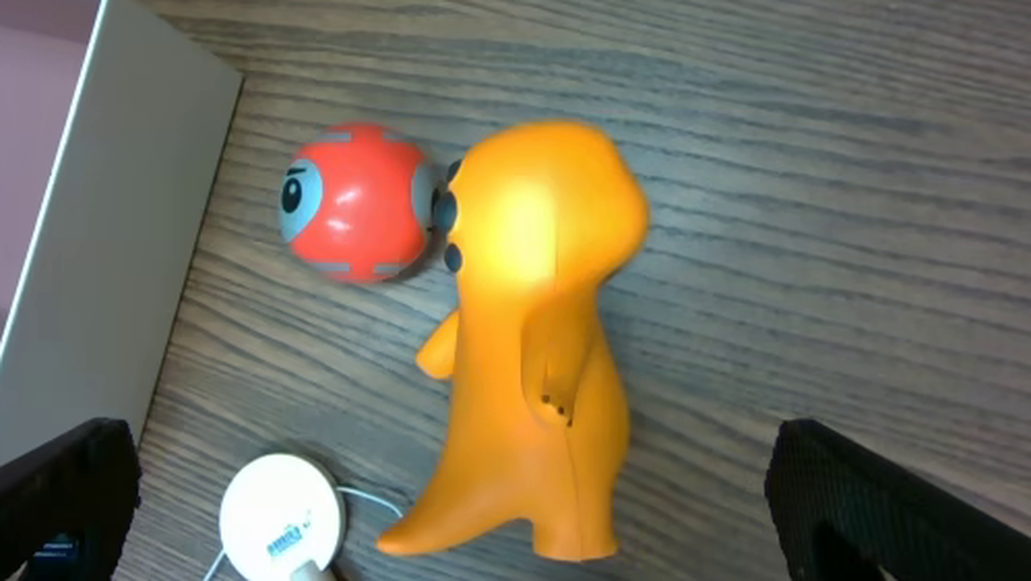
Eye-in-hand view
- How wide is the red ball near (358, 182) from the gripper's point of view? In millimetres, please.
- approximately 53 mm
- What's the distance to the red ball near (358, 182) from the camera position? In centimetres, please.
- approximately 22.6 cm
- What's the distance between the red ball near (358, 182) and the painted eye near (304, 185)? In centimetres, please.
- approximately 1.9 cm
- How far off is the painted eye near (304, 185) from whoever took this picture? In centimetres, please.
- approximately 22.8 cm
